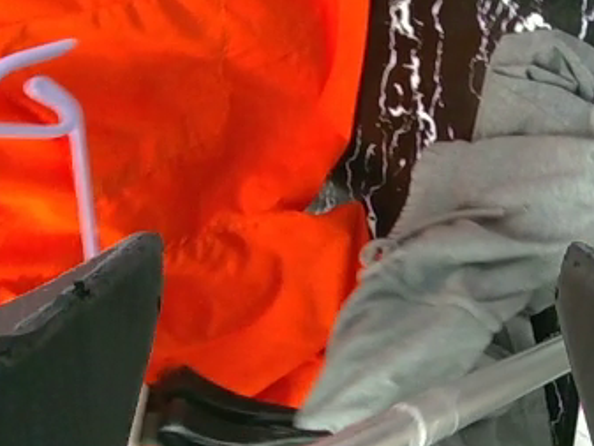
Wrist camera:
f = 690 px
<question>Which of these is closer to the viewer: the surface at column 53, row 22 or the rail near column 372, row 439?</question>
<answer>the rail near column 372, row 439</answer>
<question>Could you estimate how far the surface at column 22, row 85 is from the camera? A rough figure will do.</question>
<answer>43cm</answer>
<question>The surface at column 235, row 59: how much farther than the surface at column 527, row 147? A rough figure will do.</question>
<answer>8cm</answer>
<question>Going by depth from the camera, is the surface at column 441, row 342 the nearer one relative to the surface at column 445, row 46? True or false?</question>
<answer>true</answer>
